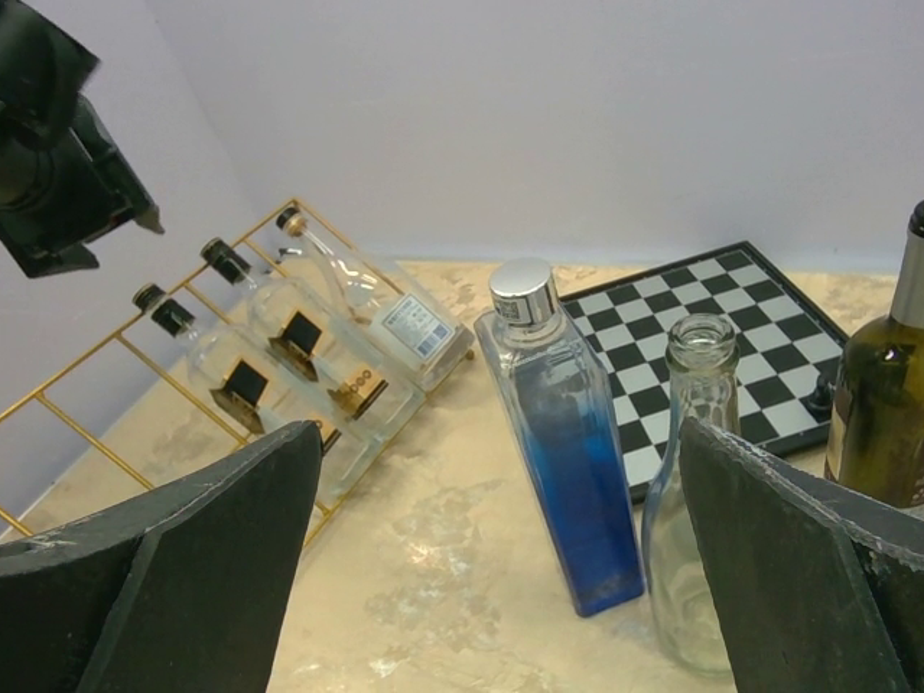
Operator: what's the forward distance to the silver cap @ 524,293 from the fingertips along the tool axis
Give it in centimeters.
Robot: Approx. 15.6 centimeters.
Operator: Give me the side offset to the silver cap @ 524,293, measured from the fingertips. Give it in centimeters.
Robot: Maybe 1.4 centimeters right.
